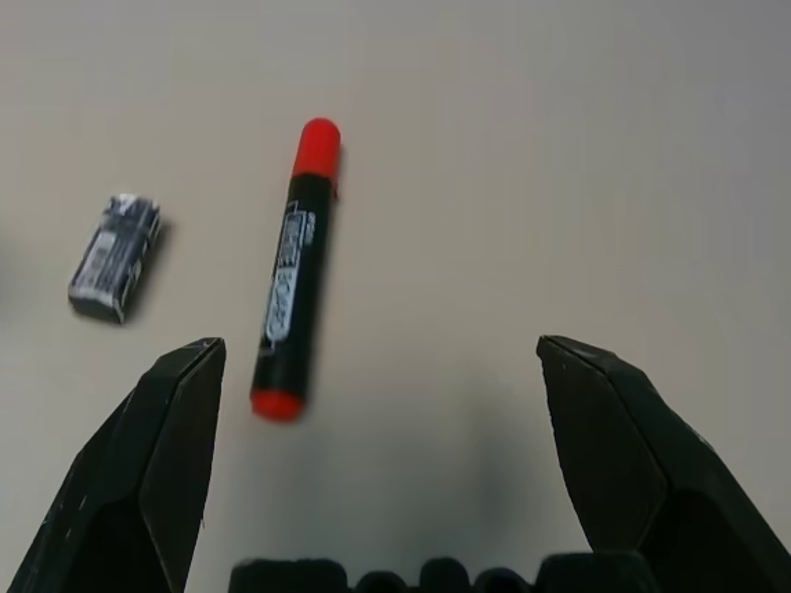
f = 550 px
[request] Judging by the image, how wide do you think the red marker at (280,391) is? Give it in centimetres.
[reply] 1.7
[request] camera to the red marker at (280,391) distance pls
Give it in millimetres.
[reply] 178
